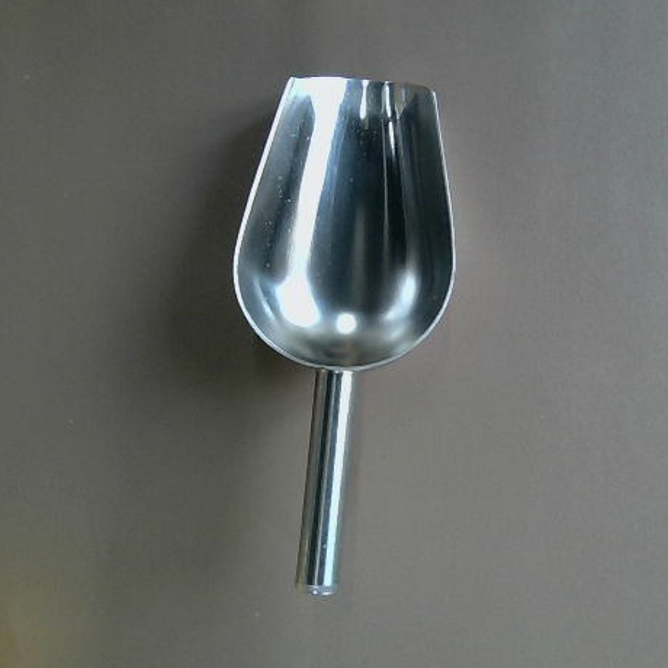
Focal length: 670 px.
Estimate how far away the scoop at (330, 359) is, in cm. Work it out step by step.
Real span ~ 22.4 cm
Edge pixels: (300, 583), (369, 80)
Span in the image = sqrt((369 - 300)**2 + (583 - 80)**2) = 508 px
Distance from the camera = focal length * real span / span in the image = 670 * 22.4 / 508 = 29.5 cm
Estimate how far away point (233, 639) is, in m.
0.340
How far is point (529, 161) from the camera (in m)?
0.329
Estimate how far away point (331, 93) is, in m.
0.303
